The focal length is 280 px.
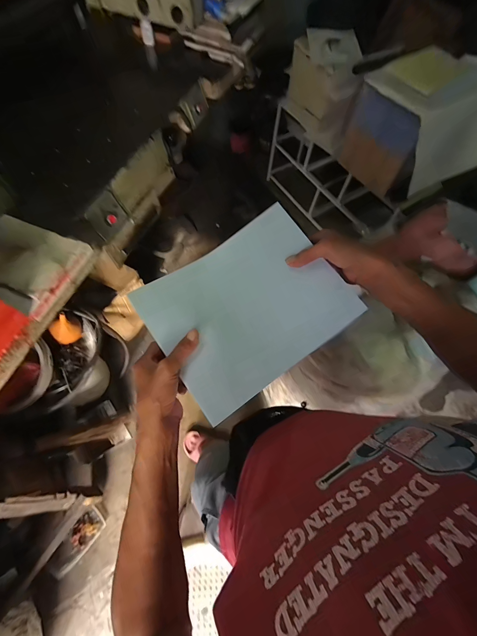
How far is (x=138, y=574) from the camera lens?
0.294 m

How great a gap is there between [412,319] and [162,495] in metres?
0.413

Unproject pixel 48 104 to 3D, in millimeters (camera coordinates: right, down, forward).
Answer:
(-935, -1048, 1362)

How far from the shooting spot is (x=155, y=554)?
30.3 centimetres

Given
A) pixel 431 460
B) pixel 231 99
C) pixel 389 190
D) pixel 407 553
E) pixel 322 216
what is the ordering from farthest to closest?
1. pixel 231 99
2. pixel 322 216
3. pixel 389 190
4. pixel 431 460
5. pixel 407 553

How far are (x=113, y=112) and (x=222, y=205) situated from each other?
90.7 centimetres

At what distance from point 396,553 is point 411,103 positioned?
1353 mm

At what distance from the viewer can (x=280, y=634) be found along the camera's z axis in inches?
6.89

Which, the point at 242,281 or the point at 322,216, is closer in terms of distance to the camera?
the point at 242,281

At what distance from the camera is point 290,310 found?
1.339ft

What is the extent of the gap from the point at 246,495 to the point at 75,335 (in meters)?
1.026

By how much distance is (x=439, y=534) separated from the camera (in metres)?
0.169

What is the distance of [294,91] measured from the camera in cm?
151.6

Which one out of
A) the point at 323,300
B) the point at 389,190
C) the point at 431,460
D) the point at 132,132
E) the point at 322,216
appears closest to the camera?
the point at 431,460

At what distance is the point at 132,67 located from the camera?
1.300 meters

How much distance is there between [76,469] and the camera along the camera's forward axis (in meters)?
1.262

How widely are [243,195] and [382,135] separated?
1163 mm

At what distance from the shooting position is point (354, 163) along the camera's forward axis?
4.663 feet

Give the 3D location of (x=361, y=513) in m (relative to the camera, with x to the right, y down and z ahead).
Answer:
(0.093, 0.147, 0.209)

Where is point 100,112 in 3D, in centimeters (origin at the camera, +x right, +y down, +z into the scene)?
(-70.8, -105.4, 142.4)

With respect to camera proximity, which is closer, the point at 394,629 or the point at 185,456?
the point at 394,629

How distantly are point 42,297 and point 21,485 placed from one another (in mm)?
662

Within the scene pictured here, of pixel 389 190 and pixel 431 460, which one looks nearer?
pixel 431 460
